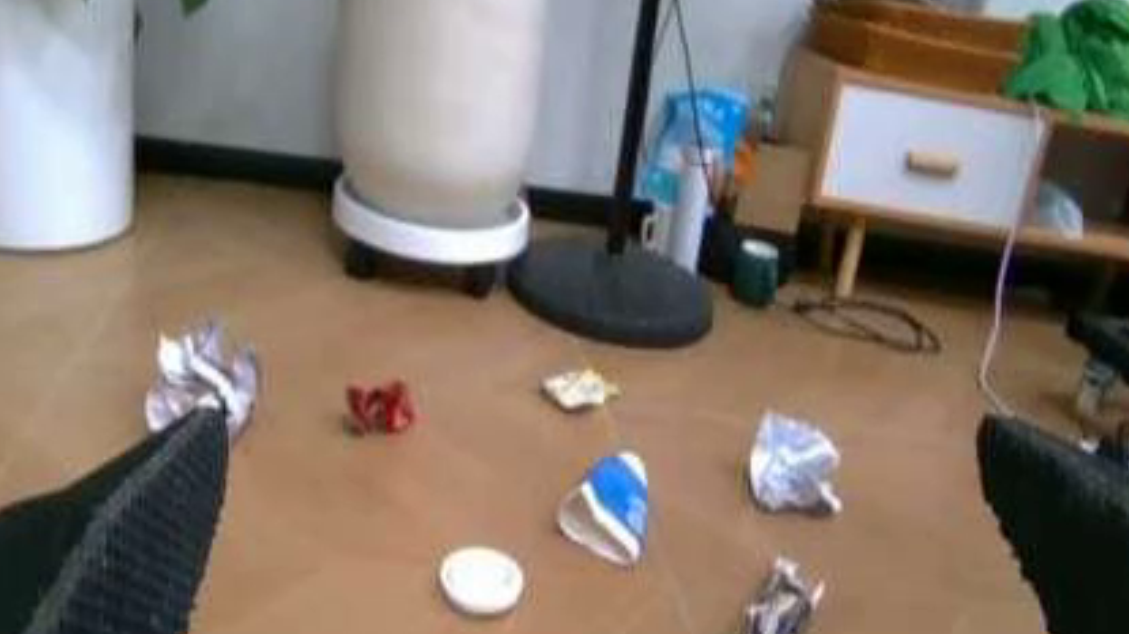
Would you mind estimating how wide the garbage at (793, 461) is (meters)?
Side to side, the width of the garbage at (793, 461) is about 0.12 metres.
